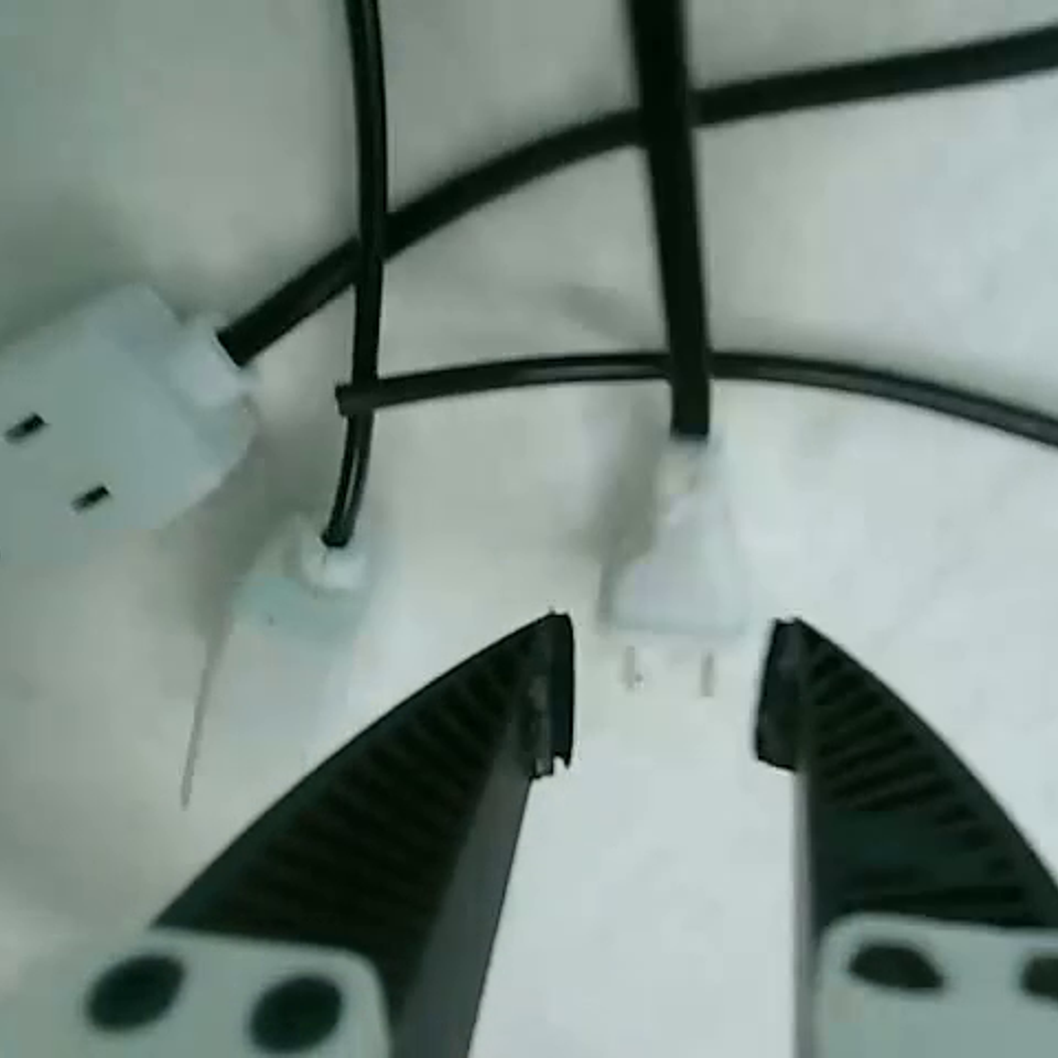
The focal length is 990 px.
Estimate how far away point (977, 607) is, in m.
0.160
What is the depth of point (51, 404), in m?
0.130
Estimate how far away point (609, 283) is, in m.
0.134
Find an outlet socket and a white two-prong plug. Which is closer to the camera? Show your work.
Outlet socket: at (67, 430), depth ~ 13.2 cm
White two-prong plug: at (673, 569), depth ~ 15.6 cm
Comparison: 13.2 < 15.6
Closer to the camera: outlet socket
